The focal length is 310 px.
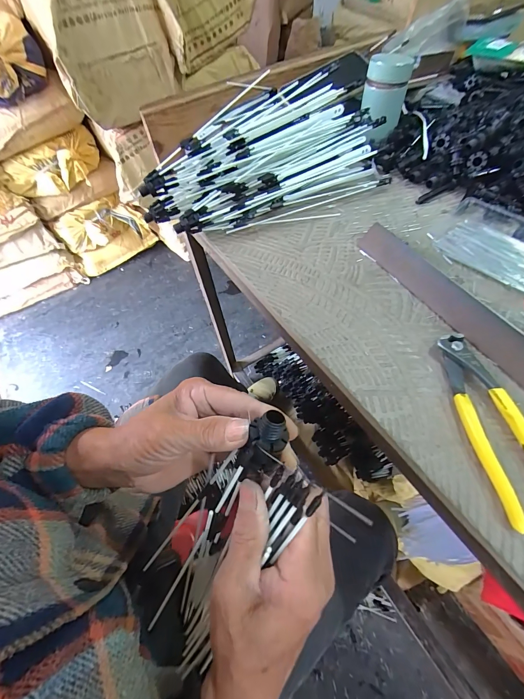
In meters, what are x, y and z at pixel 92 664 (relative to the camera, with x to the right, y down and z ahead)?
(-0.097, 0.181, 0.177)

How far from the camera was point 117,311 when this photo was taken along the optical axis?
1.520m

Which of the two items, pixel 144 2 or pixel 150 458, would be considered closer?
pixel 150 458

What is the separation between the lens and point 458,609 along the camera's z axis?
0.810 m

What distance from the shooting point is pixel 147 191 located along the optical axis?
0.408m

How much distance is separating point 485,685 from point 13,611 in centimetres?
114.0

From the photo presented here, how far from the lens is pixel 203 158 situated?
420 mm

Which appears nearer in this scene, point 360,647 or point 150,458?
point 150,458

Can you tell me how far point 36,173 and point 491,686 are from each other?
7.239ft

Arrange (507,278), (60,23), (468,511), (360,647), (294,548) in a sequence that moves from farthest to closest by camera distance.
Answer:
(60,23) → (360,647) → (507,278) → (468,511) → (294,548)

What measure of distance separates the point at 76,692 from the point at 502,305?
1.526 feet

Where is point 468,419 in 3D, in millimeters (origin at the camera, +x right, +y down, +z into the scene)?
(177, 60, 265)

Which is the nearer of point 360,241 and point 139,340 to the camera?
point 360,241

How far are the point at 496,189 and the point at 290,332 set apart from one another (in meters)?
0.373

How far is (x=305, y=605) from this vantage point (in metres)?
0.150

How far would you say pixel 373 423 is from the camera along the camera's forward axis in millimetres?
279

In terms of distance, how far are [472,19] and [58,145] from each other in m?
1.441

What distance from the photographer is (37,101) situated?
1152 millimetres

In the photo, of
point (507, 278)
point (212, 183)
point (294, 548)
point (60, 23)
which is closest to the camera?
point (294, 548)

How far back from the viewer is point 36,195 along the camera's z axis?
1.347 m

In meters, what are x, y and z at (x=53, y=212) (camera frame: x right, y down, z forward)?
(-0.958, -0.628, 1.419)

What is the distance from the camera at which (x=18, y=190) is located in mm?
1315

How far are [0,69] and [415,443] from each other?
1585 mm
